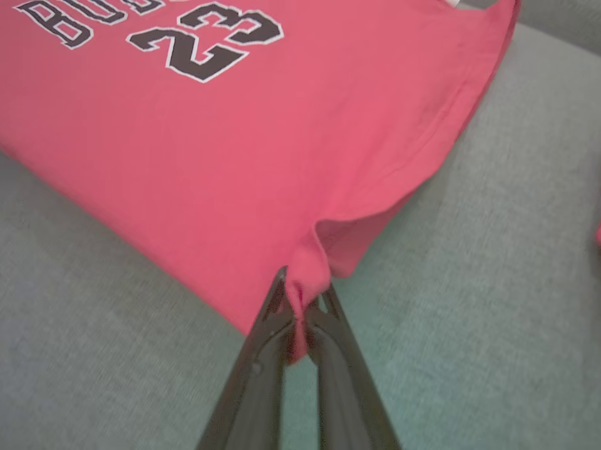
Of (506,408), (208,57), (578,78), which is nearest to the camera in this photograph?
(506,408)

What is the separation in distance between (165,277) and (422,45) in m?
0.233

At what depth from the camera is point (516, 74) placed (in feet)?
0.780

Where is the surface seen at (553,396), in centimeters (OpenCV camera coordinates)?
(12.1, 8.2, 13.8)

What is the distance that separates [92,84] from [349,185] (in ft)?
0.567

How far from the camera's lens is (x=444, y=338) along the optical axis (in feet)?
0.485

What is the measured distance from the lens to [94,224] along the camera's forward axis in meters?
0.173

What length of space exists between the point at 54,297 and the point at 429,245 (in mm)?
204

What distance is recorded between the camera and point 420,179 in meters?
0.170

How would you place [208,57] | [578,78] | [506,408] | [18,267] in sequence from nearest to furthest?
[506,408], [18,267], [208,57], [578,78]

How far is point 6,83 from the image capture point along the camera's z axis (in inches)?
7.63

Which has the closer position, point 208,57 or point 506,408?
point 506,408

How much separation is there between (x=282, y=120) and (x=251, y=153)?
3.0 centimetres

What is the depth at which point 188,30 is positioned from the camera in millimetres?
224

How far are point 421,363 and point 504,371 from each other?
0.041 meters

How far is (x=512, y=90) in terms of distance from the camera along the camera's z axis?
8.89 inches

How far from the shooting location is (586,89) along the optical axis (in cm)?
23.9

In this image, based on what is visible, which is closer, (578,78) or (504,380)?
(504,380)

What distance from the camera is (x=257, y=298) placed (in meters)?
0.138

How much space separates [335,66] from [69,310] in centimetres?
21.5

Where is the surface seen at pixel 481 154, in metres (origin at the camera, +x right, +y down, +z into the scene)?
(0.112, -0.043, 0.194)

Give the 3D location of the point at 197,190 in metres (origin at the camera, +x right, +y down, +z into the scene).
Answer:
(-0.055, -0.018, 0.165)

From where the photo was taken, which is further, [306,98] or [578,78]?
[578,78]
